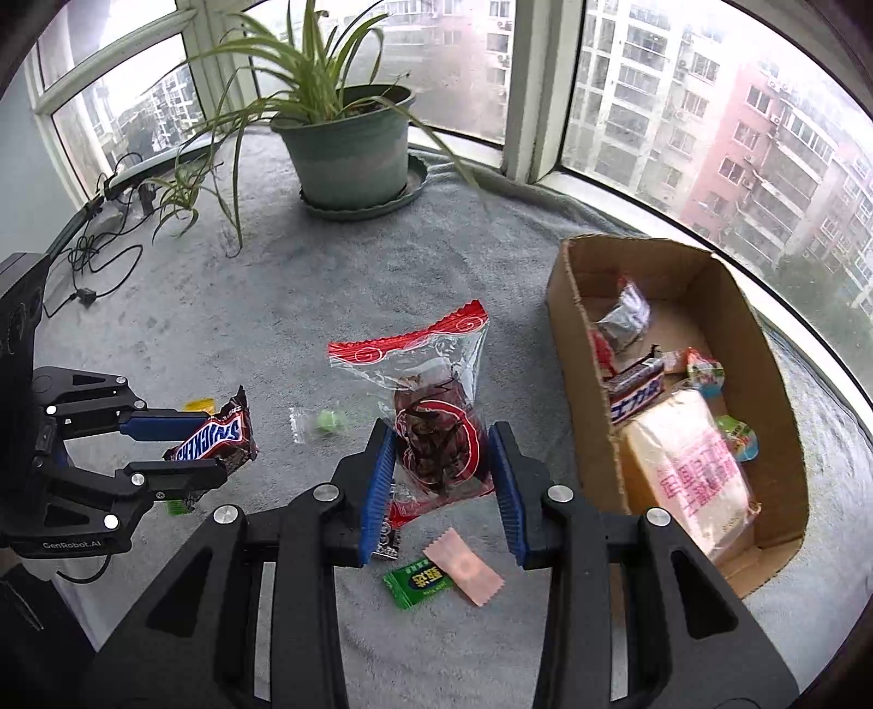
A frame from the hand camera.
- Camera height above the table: 8.1 inches.
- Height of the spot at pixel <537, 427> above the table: 0.0 inches.
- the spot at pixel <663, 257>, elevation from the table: 2.0 inches.
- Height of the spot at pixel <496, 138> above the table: 1.3 inches.
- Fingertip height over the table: 3.1 inches.
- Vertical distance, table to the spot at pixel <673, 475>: 1.9 inches.
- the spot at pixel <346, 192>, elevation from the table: 1.3 inches.
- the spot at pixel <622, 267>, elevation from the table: 1.4 inches.
